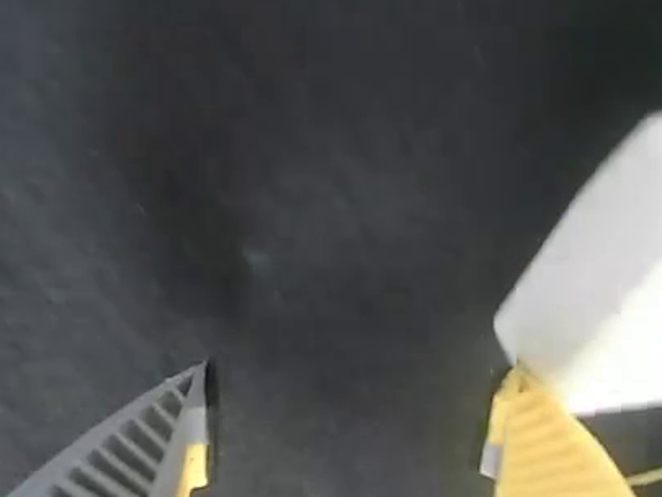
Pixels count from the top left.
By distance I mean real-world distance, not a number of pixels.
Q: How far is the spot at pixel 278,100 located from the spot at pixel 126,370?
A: Approx. 0.06 meters
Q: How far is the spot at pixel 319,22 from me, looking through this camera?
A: Approx. 0.10 meters
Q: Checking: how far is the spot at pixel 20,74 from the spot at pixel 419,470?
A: Approx. 0.11 meters
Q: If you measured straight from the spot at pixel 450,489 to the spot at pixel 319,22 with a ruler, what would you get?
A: Approx. 0.11 meters
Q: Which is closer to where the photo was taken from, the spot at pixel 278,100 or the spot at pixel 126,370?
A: The spot at pixel 278,100
